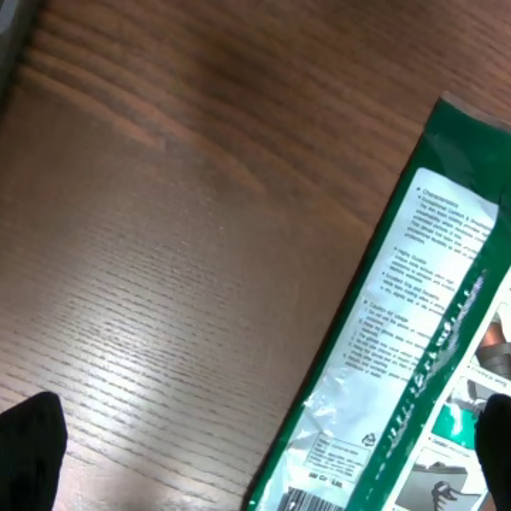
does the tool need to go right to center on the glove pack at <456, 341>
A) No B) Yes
B)
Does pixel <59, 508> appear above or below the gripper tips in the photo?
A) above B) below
B)
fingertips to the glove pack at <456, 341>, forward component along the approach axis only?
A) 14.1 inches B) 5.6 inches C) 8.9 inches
B)
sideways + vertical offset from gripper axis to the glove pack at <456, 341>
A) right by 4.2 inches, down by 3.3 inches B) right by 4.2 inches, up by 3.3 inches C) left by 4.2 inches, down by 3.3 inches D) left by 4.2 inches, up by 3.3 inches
A)
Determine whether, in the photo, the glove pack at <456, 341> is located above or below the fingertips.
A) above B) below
A)
